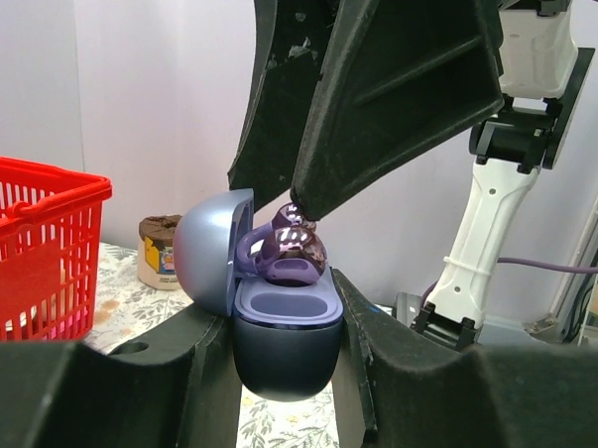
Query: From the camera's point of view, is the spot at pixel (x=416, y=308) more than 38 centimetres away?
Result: Yep.
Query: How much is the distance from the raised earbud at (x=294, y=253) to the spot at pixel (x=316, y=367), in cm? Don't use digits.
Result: Three centimetres.
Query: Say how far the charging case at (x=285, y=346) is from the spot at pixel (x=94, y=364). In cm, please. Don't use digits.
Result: Five centimetres.
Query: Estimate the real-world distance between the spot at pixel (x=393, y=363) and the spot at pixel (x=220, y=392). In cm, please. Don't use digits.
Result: Five centimetres.
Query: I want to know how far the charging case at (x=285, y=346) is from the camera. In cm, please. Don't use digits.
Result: Eight centimetres.
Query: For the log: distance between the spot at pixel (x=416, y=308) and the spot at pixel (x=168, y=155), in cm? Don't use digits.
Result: Sixty centimetres.
